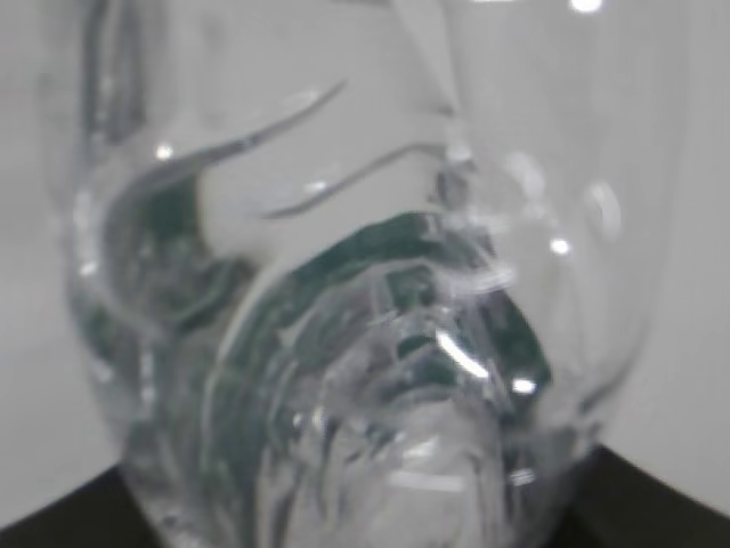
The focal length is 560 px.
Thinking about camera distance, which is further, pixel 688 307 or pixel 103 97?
pixel 688 307

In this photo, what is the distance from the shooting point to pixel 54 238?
0.766 ft

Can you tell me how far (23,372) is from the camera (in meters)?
0.221

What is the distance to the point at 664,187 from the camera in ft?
1.380

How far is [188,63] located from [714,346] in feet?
1.347

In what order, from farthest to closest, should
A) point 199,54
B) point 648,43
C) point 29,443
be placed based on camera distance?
point 648,43 → point 199,54 → point 29,443

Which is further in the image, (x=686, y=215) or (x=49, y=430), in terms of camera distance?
(x=686, y=215)

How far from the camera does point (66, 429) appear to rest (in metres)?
0.233

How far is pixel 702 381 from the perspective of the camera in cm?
42.1

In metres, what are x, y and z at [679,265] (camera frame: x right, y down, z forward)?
(0.236, 0.009, 0.427)

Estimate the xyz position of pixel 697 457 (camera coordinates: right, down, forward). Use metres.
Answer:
(0.241, 0.149, 0.413)

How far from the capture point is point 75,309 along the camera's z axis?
23.2 cm

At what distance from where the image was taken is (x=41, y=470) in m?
0.223

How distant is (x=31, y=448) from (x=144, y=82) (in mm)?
165

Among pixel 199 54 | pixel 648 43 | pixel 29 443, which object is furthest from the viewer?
pixel 648 43

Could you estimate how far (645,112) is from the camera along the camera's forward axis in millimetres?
421

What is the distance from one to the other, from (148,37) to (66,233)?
10.5 cm

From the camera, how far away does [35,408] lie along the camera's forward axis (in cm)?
22.3

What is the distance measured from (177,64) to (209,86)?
0.72 inches

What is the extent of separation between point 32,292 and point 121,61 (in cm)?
11.1

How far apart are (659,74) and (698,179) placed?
0.082m

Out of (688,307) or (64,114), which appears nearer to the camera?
(64,114)

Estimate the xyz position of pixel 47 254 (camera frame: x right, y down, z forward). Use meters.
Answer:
(-0.132, 0.000, 0.233)
